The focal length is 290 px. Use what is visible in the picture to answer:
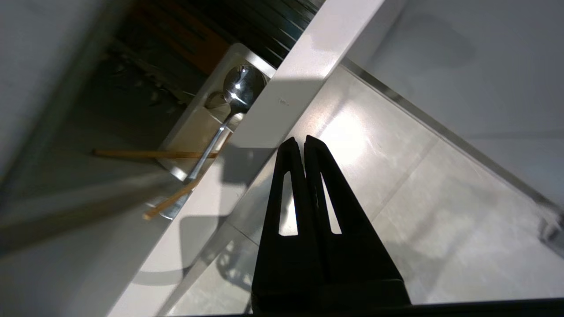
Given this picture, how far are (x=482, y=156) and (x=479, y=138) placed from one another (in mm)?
226

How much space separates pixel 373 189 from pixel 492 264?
41.2 cm

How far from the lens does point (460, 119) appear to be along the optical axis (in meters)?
0.63

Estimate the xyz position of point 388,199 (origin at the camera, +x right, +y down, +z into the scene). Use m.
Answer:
(0.337, 0.116, 0.883)

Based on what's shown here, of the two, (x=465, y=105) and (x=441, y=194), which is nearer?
(x=465, y=105)

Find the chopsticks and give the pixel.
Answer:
[154,154]

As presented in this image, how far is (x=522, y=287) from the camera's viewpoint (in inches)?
32.74

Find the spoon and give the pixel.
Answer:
(245,87)

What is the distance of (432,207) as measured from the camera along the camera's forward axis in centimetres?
86.3

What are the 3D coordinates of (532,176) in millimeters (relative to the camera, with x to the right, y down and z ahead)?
(595, 36, 665)

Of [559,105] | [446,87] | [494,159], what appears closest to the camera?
[559,105]

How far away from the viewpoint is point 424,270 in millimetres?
875

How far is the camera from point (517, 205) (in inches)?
32.33

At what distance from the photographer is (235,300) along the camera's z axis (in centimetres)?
92.6

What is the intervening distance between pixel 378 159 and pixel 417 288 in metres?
0.42

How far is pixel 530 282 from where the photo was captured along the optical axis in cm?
82.8

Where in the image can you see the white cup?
[198,128]

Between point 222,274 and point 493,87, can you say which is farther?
point 222,274

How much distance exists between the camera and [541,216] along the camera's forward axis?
0.81 meters

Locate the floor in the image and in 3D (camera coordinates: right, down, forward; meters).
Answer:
(396, 185), at (0.359, 0.073, 0.877)

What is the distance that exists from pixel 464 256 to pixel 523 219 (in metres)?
0.20
